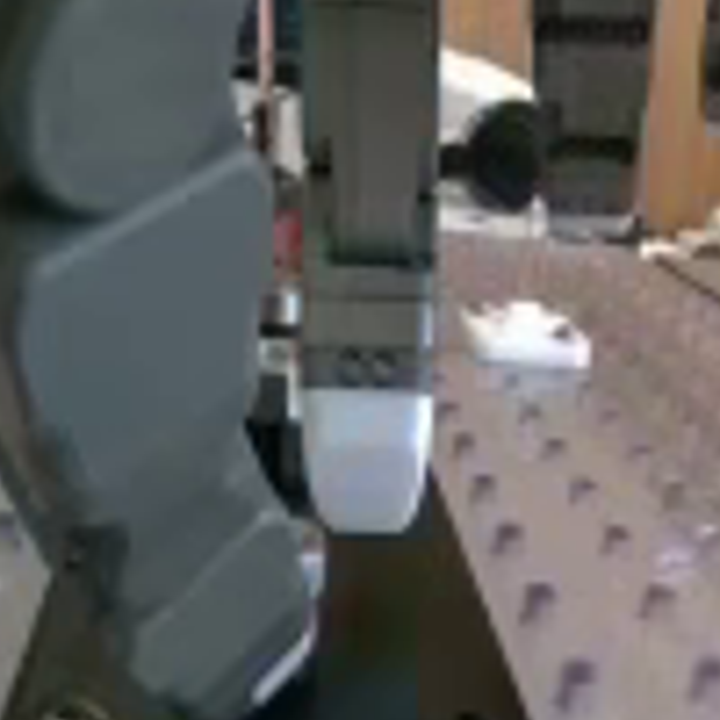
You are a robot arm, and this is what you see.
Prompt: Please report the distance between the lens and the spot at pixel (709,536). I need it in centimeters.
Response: 21.4 centimeters

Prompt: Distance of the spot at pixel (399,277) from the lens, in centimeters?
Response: 16.3 centimeters

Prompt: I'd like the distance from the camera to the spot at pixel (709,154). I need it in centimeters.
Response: 278.6 centimeters

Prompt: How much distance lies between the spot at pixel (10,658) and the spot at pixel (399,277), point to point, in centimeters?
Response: 7.4 centimeters

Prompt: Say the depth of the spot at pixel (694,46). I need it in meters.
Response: 2.726 meters

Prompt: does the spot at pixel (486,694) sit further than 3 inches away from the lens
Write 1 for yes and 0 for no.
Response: 1

